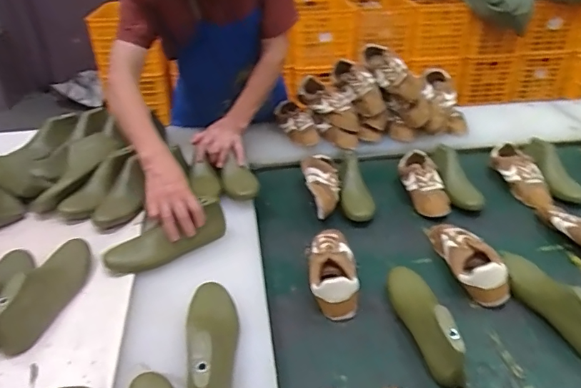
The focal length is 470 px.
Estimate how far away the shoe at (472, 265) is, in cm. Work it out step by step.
Edges: (442, 223), (505, 303)
Real size across the line of sight: about 19.9 cm
Size in pixels = sqrt((505 - 442)^2 + (303 - 223)^2) = 102 px
Depth = focal length * real size / size in pixels = 470 * 19.9 / 102 = 91.7 cm
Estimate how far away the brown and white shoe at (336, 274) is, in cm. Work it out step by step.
Edges: (325, 229), (342, 320)
Real size across the line of sight: about 17.8 cm
Size in pixels = sqrt((342 - 325)^2 + (320 - 229)^2) = 93 px
Depth = focal length * real size / size in pixels = 470 * 17.8 / 93 = 90.0 cm
